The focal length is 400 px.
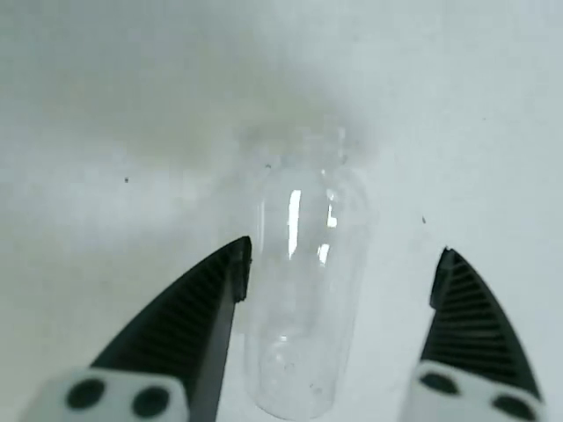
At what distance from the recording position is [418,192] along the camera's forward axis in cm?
15.9

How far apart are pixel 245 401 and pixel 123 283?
86 mm

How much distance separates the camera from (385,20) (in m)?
0.132

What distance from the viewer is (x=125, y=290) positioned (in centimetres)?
16.5

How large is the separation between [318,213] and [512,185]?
7.9cm

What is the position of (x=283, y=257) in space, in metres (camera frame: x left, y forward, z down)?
(-0.003, 0.166, 0.022)

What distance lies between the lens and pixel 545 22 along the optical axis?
13.8 centimetres

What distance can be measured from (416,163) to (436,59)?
0.124 ft

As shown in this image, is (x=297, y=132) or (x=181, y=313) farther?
(x=297, y=132)

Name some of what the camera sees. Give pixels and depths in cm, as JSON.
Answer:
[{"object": "topless bottle", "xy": [304, 335], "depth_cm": 18.3}, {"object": "table", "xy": [106, 106], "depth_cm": 13.5}]

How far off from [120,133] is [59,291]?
0.073 metres

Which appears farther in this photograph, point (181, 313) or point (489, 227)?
point (489, 227)

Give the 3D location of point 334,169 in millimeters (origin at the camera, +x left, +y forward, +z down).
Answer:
(-22, 152, -14)

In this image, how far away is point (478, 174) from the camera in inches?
6.24

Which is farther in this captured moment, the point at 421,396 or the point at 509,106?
the point at 509,106

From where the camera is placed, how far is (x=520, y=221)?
168 millimetres

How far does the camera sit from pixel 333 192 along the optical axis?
156 millimetres

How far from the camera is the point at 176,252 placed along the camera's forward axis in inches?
6.32
